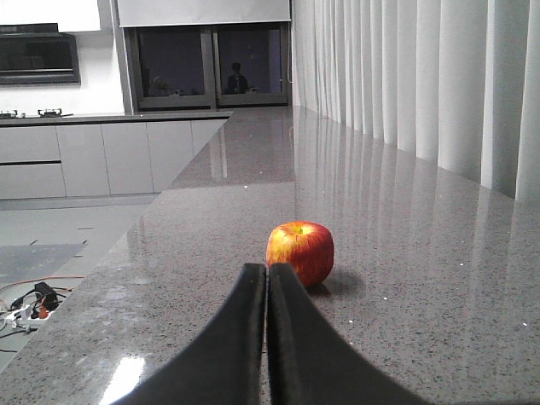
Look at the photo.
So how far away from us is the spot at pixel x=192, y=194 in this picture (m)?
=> 0.876 metres
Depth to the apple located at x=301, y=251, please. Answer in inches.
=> 16.5 inches
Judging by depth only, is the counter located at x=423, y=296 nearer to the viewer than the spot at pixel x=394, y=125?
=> yes
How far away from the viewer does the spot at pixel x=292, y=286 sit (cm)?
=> 10.8 centimetres
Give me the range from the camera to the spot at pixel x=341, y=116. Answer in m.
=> 2.191 metres
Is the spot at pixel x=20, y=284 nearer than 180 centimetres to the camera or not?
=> no
